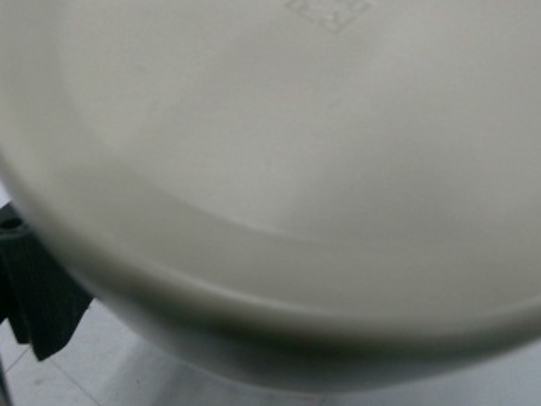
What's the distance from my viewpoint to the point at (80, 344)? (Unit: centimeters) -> The point at (80, 344) sits about 12cm away.
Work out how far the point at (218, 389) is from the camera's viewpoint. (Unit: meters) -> Around 0.11m.
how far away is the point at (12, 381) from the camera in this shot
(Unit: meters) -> Roughly 0.12m from the viewpoint.
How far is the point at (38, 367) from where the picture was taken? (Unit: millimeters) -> Maybe 120mm.
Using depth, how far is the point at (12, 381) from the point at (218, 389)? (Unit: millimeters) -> It comes to 71mm.
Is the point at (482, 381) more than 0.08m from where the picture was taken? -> yes
